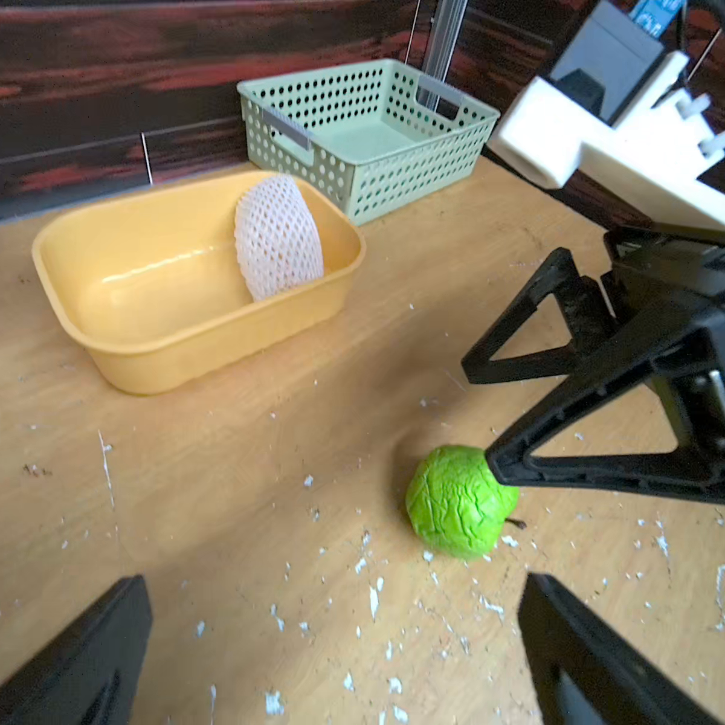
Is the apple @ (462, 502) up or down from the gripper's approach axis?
down
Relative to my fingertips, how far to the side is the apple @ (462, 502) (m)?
0.074 meters right
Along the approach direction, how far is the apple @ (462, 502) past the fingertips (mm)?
106 millimeters
